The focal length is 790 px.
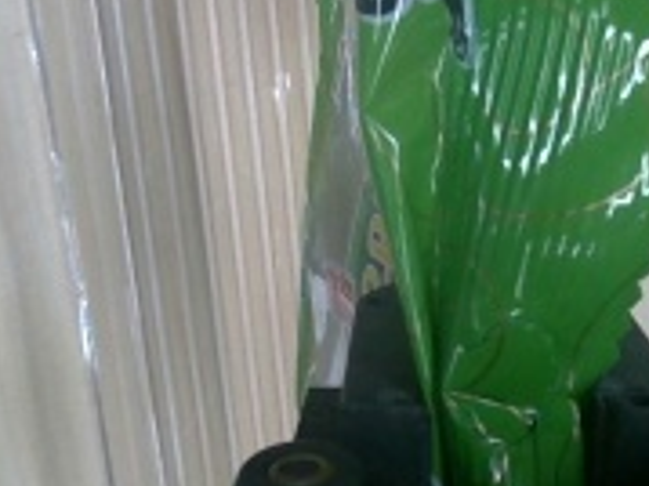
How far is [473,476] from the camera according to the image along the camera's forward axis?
7.5 cm

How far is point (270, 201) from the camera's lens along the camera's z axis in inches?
11.52

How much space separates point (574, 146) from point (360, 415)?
3.2 cm

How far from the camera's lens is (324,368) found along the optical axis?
15.4cm

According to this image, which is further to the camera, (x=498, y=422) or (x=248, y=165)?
(x=248, y=165)

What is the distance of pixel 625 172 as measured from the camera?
0.071 m

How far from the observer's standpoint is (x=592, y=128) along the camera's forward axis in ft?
0.230

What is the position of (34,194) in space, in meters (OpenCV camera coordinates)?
(-0.099, -0.016, 0.287)

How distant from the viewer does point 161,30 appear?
0.283 metres

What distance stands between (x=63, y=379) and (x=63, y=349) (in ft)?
0.036

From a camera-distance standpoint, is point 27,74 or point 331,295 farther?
point 27,74

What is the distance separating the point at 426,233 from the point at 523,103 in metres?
0.015

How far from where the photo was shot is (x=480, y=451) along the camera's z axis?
2.93 inches

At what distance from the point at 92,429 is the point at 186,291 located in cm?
6.2

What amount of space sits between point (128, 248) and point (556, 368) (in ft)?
0.771

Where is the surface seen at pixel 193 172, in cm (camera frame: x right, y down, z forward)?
(-4.5, -2.5, 28.9)

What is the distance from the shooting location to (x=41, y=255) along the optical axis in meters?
0.290

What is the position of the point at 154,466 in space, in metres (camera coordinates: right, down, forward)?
(-0.063, 0.085, 0.302)

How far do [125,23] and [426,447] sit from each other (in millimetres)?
241

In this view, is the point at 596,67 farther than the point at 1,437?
No

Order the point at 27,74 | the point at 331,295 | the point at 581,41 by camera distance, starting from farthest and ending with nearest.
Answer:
the point at 27,74 > the point at 331,295 > the point at 581,41

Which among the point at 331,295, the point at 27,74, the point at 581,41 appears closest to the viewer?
the point at 581,41

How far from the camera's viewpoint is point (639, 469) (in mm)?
73
